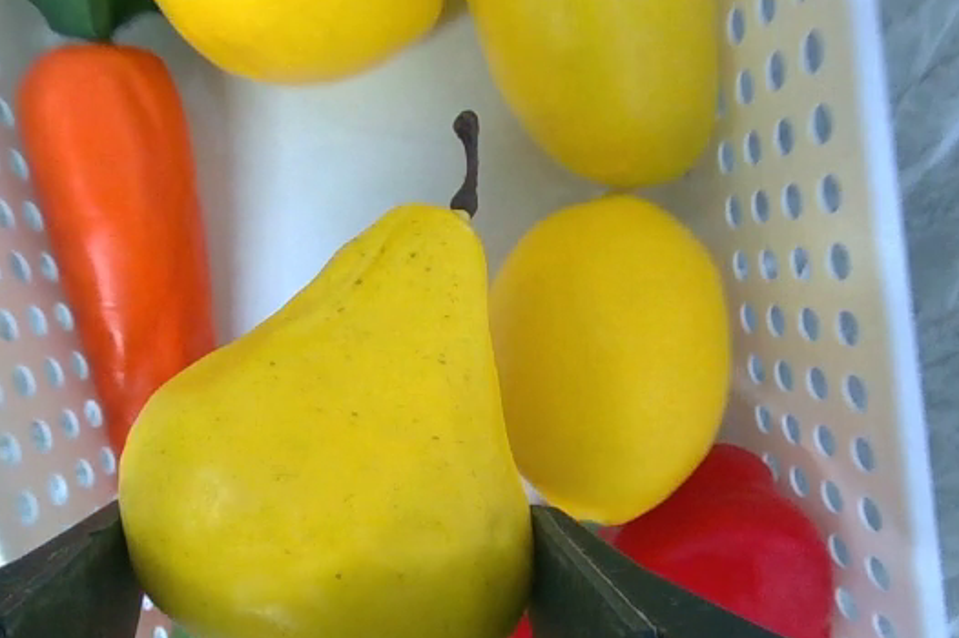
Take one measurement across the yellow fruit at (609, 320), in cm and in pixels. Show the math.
Real size ≈ 7.7 cm
Endpoints: (591, 200), (639, 512)
Apparent size = √((639 - 591)² + (512 - 200)²) = 316 px
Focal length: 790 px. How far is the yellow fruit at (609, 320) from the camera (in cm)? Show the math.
Depth = focal length · real size / apparent size = 790 · 7.7 / 316 = 19.2 cm
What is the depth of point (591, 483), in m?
0.184
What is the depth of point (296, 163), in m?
0.240
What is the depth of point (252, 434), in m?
0.118
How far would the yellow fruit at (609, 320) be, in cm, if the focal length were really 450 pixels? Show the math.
Depth = focal length · real size / apparent size = 450 · 7.7 / 316 = 11.0 cm
